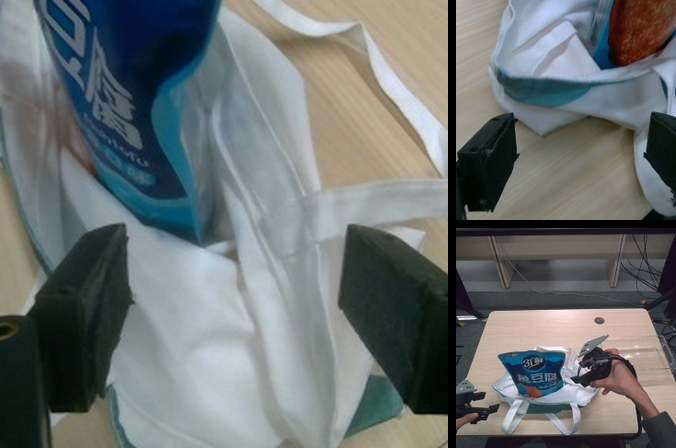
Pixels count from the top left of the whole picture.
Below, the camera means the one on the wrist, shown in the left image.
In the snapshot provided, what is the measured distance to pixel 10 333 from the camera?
0.06m

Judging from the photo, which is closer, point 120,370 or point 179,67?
point 179,67

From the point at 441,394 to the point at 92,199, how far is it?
0.650ft

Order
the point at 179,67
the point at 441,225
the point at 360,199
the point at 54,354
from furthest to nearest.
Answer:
the point at 441,225 → the point at 360,199 → the point at 179,67 → the point at 54,354

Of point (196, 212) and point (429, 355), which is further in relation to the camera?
point (196, 212)

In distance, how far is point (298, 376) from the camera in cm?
20.5

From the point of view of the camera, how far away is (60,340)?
0.07 metres

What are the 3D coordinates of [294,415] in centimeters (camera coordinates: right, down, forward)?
(3.5, 9.7, 20.7)

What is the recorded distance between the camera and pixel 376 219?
212 mm

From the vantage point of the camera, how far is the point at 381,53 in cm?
34.0

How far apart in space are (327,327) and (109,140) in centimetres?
13.0

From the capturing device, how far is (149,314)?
0.751 feet

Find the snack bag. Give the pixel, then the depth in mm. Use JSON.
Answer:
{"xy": [130, 92], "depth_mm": 139}

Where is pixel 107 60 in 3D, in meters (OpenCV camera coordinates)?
(-0.039, -0.055, 0.133)

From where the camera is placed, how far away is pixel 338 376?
8.44 inches

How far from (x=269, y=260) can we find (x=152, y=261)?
6.4 centimetres

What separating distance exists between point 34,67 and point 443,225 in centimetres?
28.7

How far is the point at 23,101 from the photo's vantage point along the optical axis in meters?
0.23
